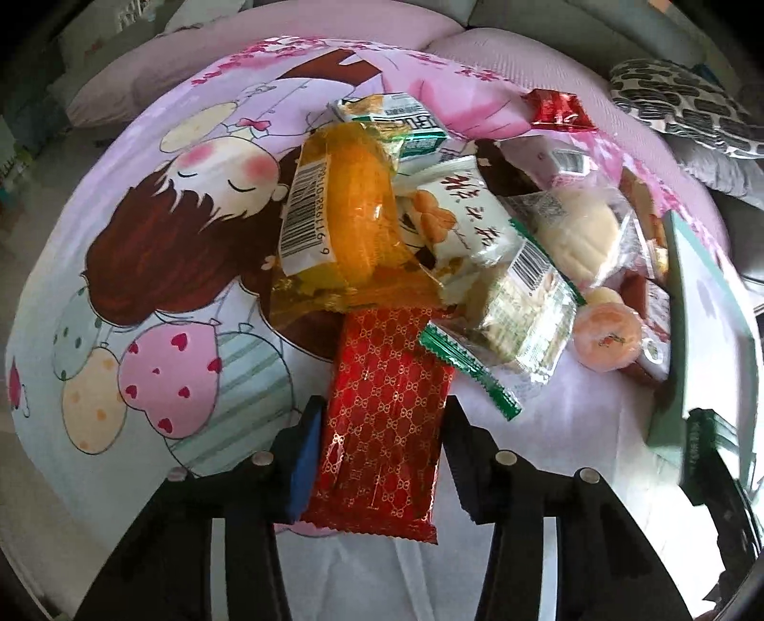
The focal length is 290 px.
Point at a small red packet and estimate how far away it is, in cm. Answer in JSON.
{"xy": [380, 443], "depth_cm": 10.3}
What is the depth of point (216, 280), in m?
0.13
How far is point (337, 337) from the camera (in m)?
0.13
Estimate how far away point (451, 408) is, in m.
0.11
